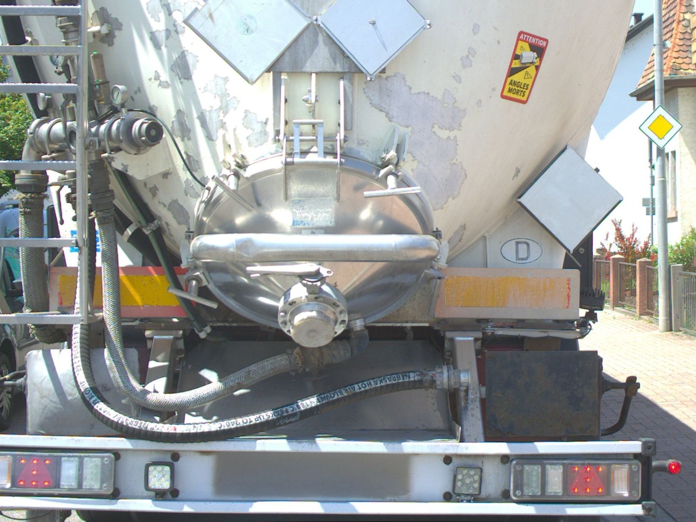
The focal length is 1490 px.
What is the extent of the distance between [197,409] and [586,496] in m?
1.37

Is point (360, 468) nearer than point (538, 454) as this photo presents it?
Yes

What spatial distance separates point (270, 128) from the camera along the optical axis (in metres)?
5.05

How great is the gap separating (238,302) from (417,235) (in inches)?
30.3

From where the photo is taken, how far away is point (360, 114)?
5.05 m

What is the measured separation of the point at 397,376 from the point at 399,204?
1124 mm

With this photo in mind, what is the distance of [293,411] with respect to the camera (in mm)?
5484

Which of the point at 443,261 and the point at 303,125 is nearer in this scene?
the point at 303,125

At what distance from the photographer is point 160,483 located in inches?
196

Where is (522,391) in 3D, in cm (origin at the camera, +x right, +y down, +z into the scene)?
(62, 47, 534)

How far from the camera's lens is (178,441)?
5.01 metres

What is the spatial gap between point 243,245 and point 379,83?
0.74m

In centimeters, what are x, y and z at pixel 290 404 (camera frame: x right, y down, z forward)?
(-22, 53, 561)

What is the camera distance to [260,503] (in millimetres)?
5184

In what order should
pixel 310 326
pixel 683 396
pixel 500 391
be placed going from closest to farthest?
pixel 310 326, pixel 500 391, pixel 683 396

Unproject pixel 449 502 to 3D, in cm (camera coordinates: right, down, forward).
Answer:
(34, 81, 506)

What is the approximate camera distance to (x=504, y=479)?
508cm

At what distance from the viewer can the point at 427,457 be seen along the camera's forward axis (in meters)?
5.09

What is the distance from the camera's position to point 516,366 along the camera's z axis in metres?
5.69

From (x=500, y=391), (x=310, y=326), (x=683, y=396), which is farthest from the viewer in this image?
(x=683, y=396)

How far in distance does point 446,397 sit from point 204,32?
1508 millimetres

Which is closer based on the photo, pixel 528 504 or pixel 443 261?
pixel 528 504

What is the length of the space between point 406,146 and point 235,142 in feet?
1.93
